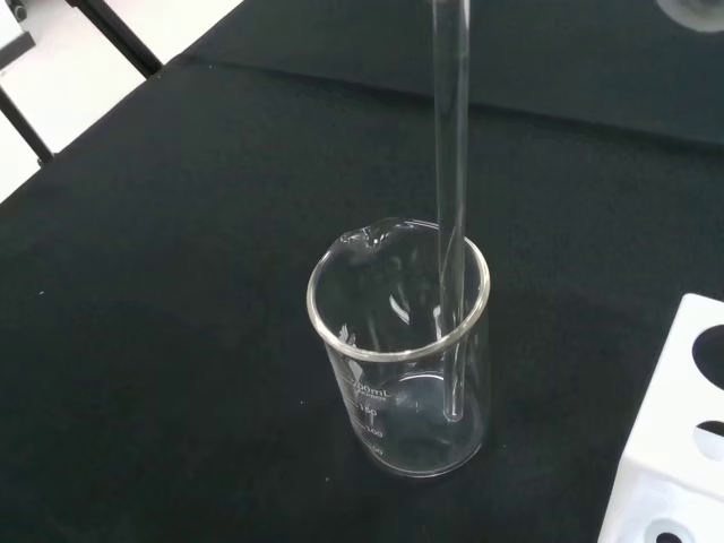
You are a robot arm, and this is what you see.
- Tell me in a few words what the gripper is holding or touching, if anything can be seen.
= No gripper is clearly visible
- Need depth of the rack at 679,454 from the camera. In millimetres, please. Number only.
= 208
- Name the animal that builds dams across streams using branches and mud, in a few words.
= The beaver
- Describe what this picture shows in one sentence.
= A clear glass beaker with a glass rod or tube upright inside it stands on a dark surface, with part of a white rack with holes at the right edge.
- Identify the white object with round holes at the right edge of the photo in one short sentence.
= It looks like a rack for holding tubes.
